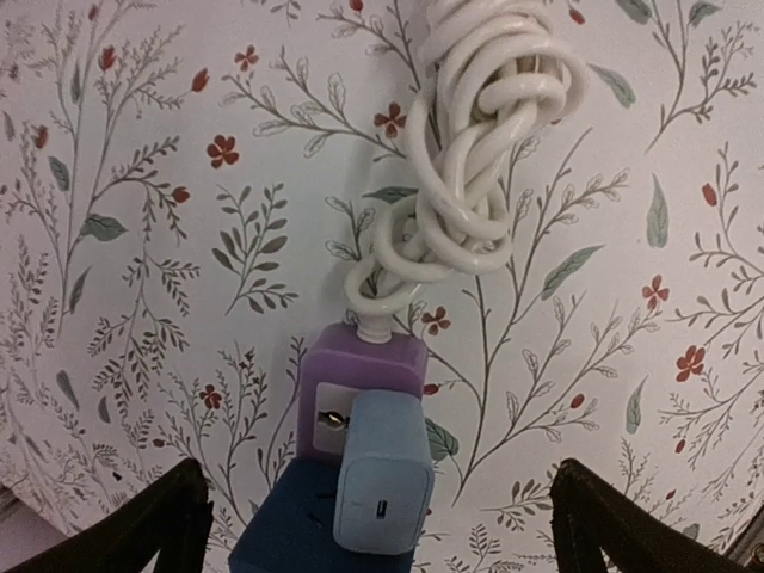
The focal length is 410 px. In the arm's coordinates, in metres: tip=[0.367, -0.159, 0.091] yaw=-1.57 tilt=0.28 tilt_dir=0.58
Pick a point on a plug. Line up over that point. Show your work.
Plug: pixel (343, 367)
Going straight down, the gripper lands at: (387, 457)
Offset right in the picture ≈ -0.023 m
Offset up in the picture ≈ 0.008 m
Picture right, in the arm's axes = (cos(yaw), sin(yaw)) = (cos(-1.57), sin(-1.57)) = (0.001, -1.000)
Picture up, in the arm's axes = (-sin(yaw), cos(yaw)) = (1.000, 0.001)
Move = offset right * picture right + offset up * picture up = -0.023 * (0.001, -1.000) + 0.008 * (1.000, 0.001) = (0.008, 0.023) m
Goal = tip + move = (0.367, -0.159) + (0.008, 0.023) = (0.375, -0.136) m
Distance to move = sqrt(0.008^2 + 0.023^2) = 0.024 m
Already lined up (within 0.02 m)? 0.024 >= 0.02, so no
